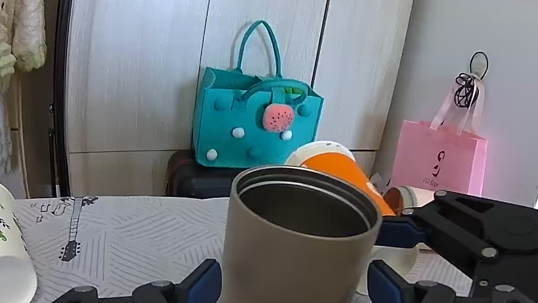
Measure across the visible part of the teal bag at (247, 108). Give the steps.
True size ≈ 26.8 cm
Endpoints: (194, 147), (287, 79)
Size in pixels = √((287 − 194)² + (147 − 79)²) = 115 px
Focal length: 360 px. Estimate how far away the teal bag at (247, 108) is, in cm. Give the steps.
Depth = focal length × true size / size in pixels = 360 × 26.8 / 115 = 83.9 cm
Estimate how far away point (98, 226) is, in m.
0.269
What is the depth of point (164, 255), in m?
0.262
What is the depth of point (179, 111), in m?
0.901
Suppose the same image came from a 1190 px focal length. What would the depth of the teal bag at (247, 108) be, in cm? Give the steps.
Depth = focal length × true size / size in pixels = 1190 × 26.8 / 115 = 277.3 cm
